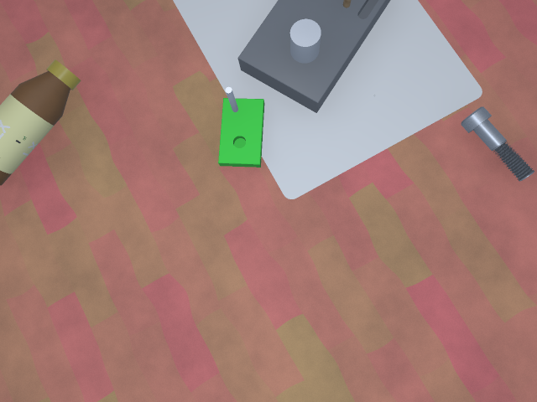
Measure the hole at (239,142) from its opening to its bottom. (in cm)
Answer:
0.7 cm
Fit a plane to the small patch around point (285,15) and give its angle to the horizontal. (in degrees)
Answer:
0°
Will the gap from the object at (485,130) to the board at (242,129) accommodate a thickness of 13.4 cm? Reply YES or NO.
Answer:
YES
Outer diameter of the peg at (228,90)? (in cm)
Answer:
0.6 cm
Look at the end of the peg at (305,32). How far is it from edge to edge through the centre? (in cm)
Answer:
2.8 cm
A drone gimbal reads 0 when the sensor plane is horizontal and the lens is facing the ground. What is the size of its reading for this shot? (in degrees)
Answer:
11°
